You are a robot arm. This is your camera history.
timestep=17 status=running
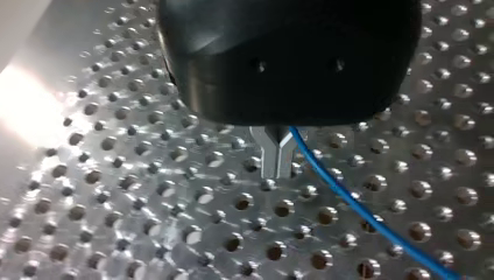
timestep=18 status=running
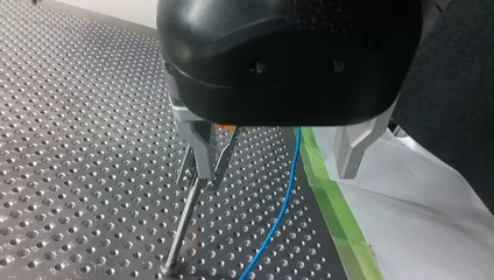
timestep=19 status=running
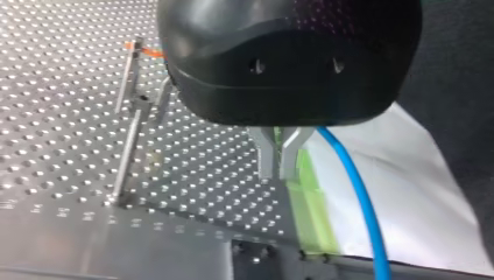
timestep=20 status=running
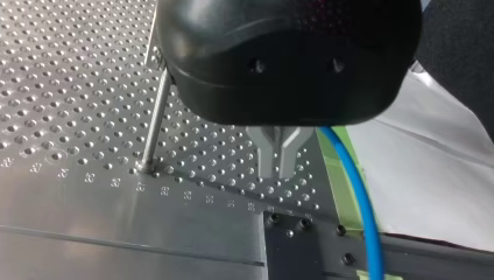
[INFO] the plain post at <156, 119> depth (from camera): 277 mm
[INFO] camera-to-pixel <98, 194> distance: 281 mm
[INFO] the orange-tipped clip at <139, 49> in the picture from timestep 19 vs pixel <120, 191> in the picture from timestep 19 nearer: The orange-tipped clip at <139, 49> in the picture from timestep 19
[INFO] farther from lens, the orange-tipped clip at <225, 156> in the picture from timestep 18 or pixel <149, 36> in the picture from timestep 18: Pixel <149, 36> in the picture from timestep 18
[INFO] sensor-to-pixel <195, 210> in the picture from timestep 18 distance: 396 mm
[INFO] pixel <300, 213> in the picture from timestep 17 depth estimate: 167 mm
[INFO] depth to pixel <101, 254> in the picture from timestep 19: 291 mm
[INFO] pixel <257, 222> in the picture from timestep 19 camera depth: 382 mm
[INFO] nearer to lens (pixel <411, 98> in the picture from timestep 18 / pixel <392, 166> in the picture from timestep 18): Pixel <392, 166> in the picture from timestep 18
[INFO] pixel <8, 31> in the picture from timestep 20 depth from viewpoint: 372 mm
